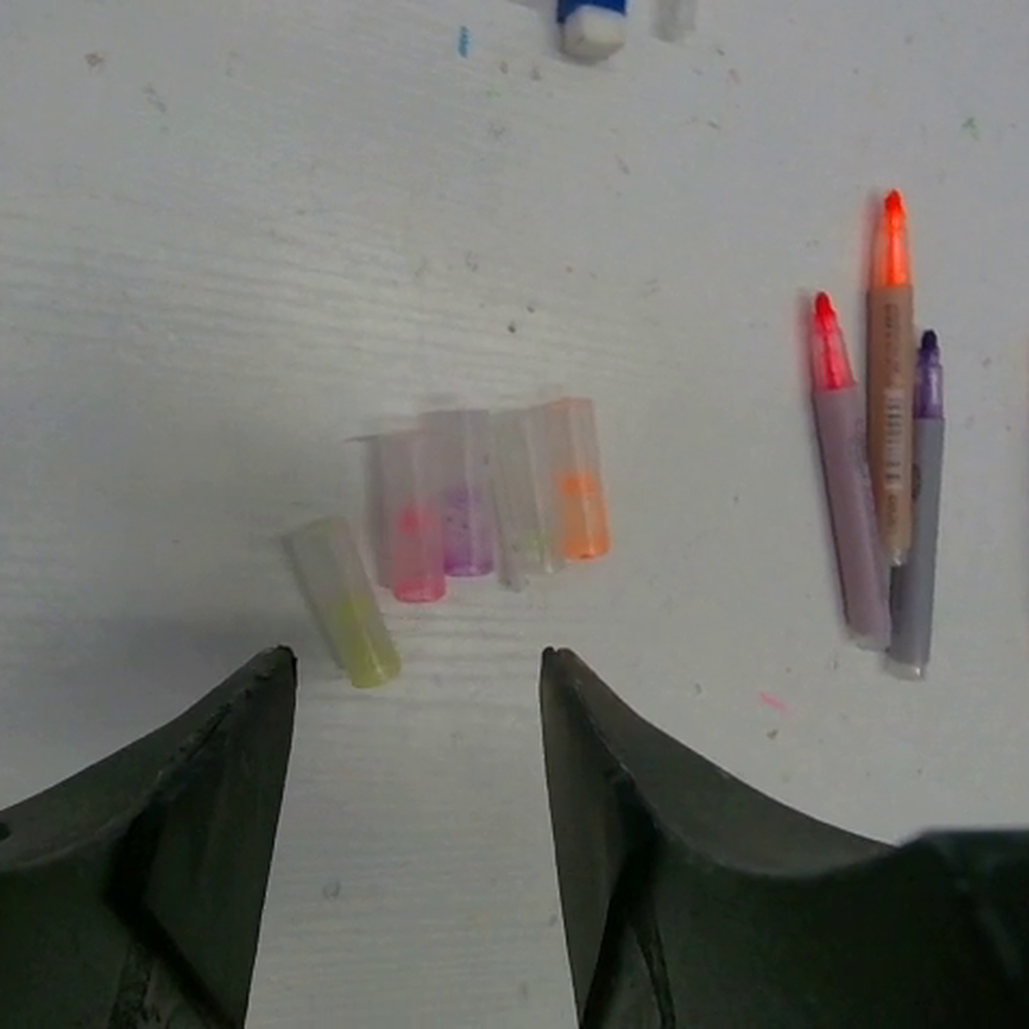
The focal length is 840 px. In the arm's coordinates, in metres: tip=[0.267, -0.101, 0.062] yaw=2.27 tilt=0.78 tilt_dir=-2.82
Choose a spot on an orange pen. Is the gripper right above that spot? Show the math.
Orange pen: pixel (890, 290)
Spot straight below the gripper: (356, 599)
Offset right in the picture ~ 0.149 m
Offset up in the picture ~ 0.078 m
Picture right, in the arm's axes = (cos(yaw), sin(yaw)) = (cos(2.27), sin(2.27)) = (-0.644, 0.765)
Picture up, in the arm's axes = (-sin(yaw), cos(yaw)) = (-0.765, -0.644)
Move = offset right * picture right + offset up * picture up = 0.149 * (-0.644, 0.765) + 0.078 * (-0.765, -0.644) = (-0.156, 0.064) m
Goal = tip + move = (0.267, -0.101) + (-0.156, 0.064) = (0.111, -0.037) m
Distance to move = sqrt((-0.156)**2 + 0.064**2) = 0.169 m
Lined up (within 0.02 m)? 0.169 >= 0.02, so no
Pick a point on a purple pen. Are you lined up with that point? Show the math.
Purple pen: pixel (837, 401)
Spot straight below the gripper: (356, 599)
Offset right in the picture ~ 0.132 m
Offset up in the picture ~ 0.047 m
Picture right, in the arm's axes = (cos(yaw), sin(yaw)) = (cos(2.27), sin(2.27)) = (-0.644, 0.765)
Picture up, in the arm's axes = (-sin(yaw), cos(yaw)) = (-0.765, -0.644)
Move = offset right * picture right + offset up * picture up = 0.132 * (-0.644, 0.765) + 0.047 * (-0.765, -0.644) = (-0.121, 0.071) m
Goal = tip + move = (0.267, -0.101) + (-0.121, 0.071) = (0.146, -0.030) m
Distance to move = sqrt((-0.121)**2 + 0.071**2) = 0.140 m
Lined up (within 0.02 m)? 0.140 >= 0.02, so no
